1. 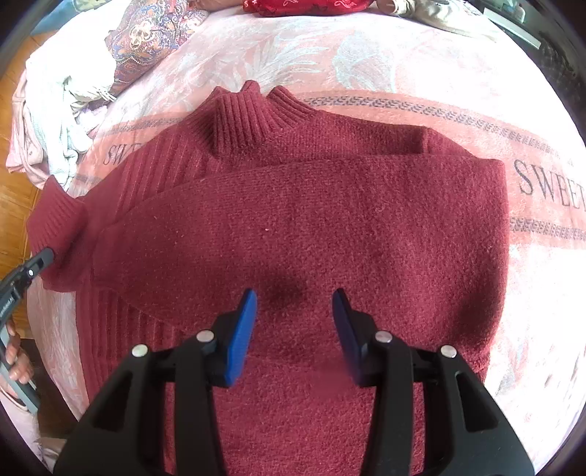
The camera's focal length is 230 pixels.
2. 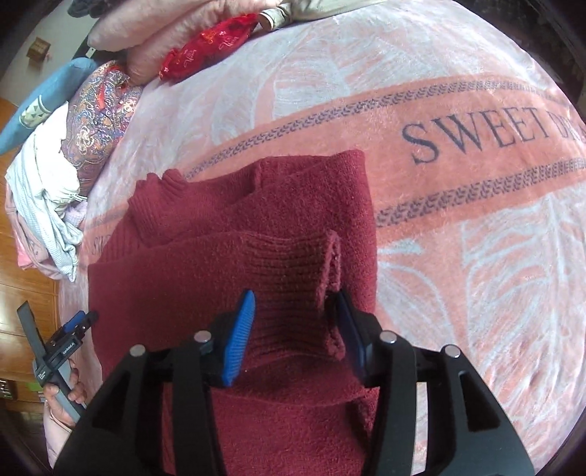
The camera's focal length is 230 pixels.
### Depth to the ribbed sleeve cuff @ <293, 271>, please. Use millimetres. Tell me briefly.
Somewhere near 134 mm.

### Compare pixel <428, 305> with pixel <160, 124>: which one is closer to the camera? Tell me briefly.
Pixel <428, 305> is closest.

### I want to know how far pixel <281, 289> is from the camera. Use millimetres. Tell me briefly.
Somewhere near 134 mm.

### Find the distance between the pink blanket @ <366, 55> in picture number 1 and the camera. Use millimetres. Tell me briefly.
I'd say 197 mm.

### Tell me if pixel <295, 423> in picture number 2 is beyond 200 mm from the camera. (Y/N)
N.

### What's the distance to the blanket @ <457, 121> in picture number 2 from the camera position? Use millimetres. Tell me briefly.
That's 136 mm.

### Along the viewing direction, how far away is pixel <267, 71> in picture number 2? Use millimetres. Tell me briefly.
I'd say 237 mm.

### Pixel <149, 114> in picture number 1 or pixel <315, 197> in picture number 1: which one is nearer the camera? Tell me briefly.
Pixel <315, 197> in picture number 1 sits closer.

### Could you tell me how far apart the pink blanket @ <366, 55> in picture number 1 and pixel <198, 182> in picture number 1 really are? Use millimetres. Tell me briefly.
Roughly 249 mm in a straight line.

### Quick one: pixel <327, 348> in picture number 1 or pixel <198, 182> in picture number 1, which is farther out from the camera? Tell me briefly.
Pixel <198, 182> in picture number 1 is deeper.

